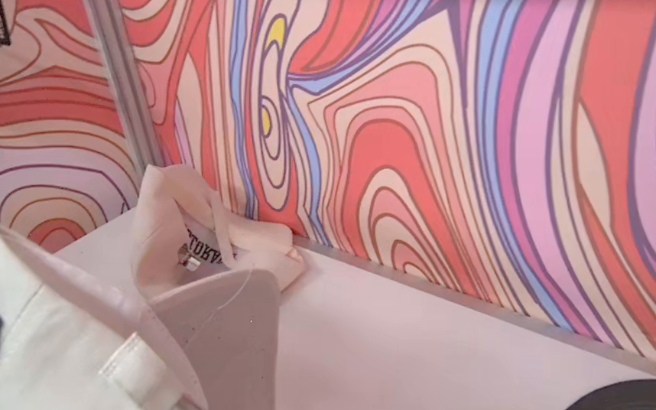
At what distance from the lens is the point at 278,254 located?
0.587 m

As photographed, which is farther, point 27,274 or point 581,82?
point 581,82

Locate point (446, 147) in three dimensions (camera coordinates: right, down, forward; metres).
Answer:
(0.116, -0.050, 0.533)

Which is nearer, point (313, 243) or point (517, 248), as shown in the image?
point (517, 248)

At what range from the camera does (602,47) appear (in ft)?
1.375

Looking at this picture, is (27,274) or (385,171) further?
(385,171)

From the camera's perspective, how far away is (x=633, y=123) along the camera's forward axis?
1.390ft

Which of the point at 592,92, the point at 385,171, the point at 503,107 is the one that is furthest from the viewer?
the point at 385,171

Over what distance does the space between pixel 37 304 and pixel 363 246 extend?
52.3cm

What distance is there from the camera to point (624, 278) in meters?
0.467

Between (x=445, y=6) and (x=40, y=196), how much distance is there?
1.972ft

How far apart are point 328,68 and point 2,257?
0.476 m

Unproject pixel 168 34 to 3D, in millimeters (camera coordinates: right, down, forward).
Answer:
(-223, -215, 730)

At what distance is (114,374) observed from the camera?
15.2 cm

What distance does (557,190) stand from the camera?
47.8cm

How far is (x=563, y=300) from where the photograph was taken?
511 millimetres

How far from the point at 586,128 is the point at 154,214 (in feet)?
1.375

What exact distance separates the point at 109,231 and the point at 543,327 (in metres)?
0.595

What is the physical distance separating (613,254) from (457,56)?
215mm

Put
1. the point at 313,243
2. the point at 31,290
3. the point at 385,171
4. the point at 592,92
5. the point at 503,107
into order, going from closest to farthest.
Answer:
the point at 31,290 < the point at 592,92 < the point at 503,107 < the point at 385,171 < the point at 313,243

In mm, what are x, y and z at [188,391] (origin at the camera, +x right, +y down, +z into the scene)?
(-47, 59, 164)

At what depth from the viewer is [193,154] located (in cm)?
80.3

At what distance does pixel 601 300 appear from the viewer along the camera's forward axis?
1.595 feet
